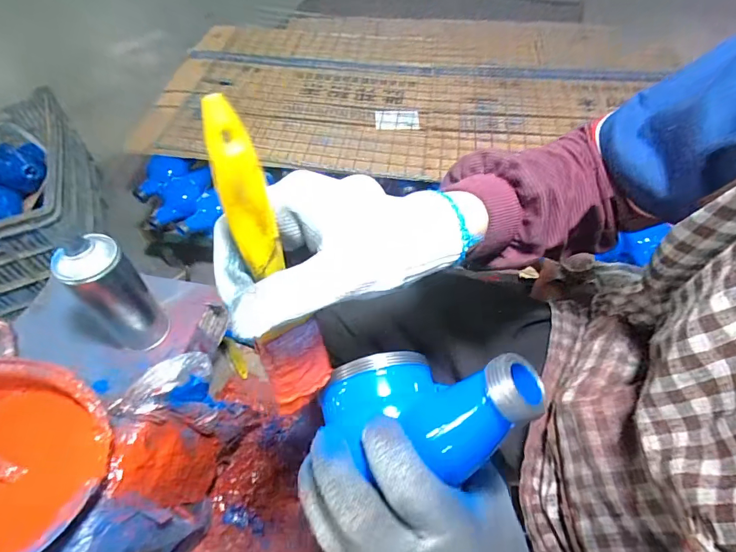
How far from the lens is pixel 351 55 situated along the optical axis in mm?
1141

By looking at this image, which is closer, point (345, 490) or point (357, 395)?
point (345, 490)

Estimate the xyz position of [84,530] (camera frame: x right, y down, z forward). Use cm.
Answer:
(-28.0, 25.2, 40.3)

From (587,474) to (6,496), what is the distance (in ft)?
2.112

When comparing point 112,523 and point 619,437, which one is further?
point 112,523

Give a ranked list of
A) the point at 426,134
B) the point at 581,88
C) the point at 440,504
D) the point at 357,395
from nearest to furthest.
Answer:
the point at 440,504 → the point at 357,395 → the point at 426,134 → the point at 581,88

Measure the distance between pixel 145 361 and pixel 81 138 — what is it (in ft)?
2.710

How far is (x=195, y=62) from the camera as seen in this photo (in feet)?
3.607

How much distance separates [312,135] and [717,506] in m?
0.896

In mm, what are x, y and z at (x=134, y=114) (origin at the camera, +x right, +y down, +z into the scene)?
(-676, -469, 1181)

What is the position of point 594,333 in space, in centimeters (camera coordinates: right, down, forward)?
(22.2, 5.6, 40.0)

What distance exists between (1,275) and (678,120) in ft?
3.372

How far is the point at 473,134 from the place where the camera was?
3.070 feet

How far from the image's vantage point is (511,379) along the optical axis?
19.1 centimetres

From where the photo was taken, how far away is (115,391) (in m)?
0.505

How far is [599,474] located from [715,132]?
255 mm

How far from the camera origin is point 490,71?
43.47 inches

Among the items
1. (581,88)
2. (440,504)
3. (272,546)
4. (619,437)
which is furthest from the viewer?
(581,88)

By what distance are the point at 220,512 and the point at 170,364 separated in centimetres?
28.4

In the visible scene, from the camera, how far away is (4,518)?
1.587 feet

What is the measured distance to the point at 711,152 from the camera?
0.227 meters

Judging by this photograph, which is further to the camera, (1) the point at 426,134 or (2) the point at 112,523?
(1) the point at 426,134

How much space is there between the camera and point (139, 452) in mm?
456
